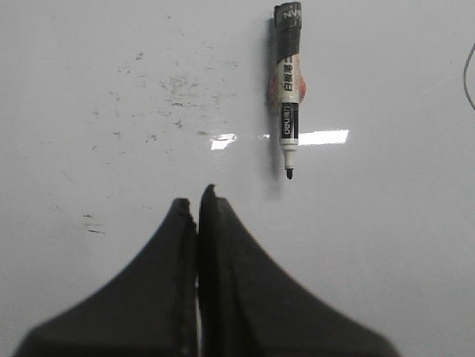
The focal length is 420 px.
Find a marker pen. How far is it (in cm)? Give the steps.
Location: (285, 13)
Edges: (287, 3), (289, 178)
Apparent size = √((289 - 287)² + (178 - 3)²) = 175 px
True size ≈ 13.6 cm
Distance from the camera = focal length · true size / apparent size = 420 · 13.6 / 175 = 32.6 cm
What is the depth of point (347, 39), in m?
0.35
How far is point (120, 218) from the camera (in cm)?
33.6
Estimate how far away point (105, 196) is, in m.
0.34
